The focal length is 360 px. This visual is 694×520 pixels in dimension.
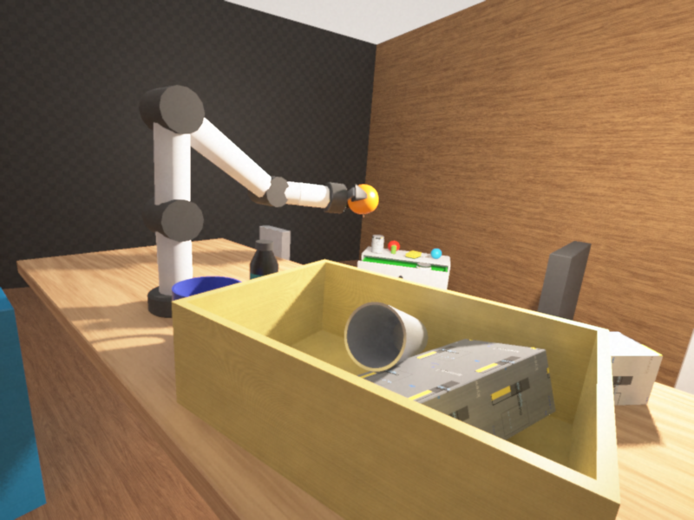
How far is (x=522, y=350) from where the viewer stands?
36.2cm

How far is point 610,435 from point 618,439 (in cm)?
23.9

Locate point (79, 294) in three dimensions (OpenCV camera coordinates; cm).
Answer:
(-50.2, 6.4, 68.4)

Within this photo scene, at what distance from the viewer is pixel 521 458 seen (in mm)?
201

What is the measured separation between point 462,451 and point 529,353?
17.1 cm

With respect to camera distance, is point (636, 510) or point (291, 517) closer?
point (291, 517)

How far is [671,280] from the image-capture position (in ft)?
6.60

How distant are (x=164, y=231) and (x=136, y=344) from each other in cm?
17.2

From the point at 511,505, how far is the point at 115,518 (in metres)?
1.47

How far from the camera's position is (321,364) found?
0.28m

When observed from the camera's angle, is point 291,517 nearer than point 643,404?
Yes

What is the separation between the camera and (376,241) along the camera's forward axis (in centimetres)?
228.0

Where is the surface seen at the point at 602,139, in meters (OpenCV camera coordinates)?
(1.574, -0.740, 2.248)

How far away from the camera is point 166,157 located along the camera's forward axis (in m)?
0.56

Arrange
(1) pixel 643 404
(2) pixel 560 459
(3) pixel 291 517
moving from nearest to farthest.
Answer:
1. (3) pixel 291 517
2. (2) pixel 560 459
3. (1) pixel 643 404

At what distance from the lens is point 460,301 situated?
46.3cm

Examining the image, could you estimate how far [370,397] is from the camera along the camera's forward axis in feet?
0.82

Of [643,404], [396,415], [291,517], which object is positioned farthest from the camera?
[643,404]

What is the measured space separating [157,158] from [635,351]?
2.358 ft

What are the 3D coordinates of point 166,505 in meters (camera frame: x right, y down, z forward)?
(-0.612, 0.836, 1.241)

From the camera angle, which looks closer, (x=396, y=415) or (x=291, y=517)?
(x=396, y=415)

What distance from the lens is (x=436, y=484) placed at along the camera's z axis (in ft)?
0.77

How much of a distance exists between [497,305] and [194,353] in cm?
34.4
